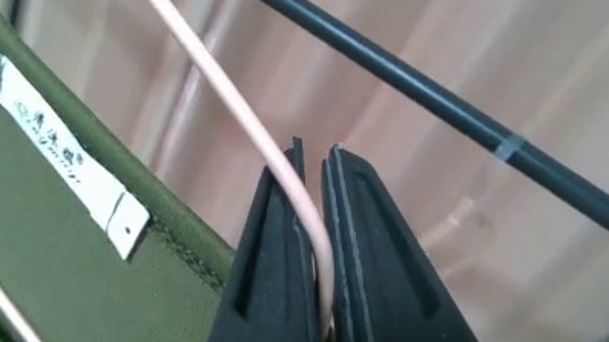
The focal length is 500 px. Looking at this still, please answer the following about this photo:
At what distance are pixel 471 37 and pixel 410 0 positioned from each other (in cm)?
8.6

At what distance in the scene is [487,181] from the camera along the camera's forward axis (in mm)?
673

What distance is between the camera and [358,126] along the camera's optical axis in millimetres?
707

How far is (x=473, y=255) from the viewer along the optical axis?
72.4 cm

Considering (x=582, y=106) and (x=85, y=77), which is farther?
(x=85, y=77)

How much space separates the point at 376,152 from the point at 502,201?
0.18m

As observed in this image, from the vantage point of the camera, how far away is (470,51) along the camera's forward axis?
61.4 centimetres

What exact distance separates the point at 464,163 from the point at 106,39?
580 millimetres

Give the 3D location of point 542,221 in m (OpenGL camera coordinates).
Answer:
(0.315, -0.068, -0.667)

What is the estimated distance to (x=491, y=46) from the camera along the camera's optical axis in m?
0.60

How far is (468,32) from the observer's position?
60.7cm

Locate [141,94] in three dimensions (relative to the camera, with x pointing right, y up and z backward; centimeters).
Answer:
(-26.8, 12.6, -80.6)

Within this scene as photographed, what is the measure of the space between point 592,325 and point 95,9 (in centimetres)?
87.6

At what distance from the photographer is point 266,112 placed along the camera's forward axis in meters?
0.74

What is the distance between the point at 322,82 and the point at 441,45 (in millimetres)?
162

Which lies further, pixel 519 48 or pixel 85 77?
pixel 85 77

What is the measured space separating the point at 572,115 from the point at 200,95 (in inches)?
20.15

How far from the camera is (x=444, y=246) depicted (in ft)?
2.39

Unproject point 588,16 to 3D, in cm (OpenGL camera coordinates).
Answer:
(30.8, 16.8, -55.2)

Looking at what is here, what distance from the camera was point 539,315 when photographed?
72.6cm
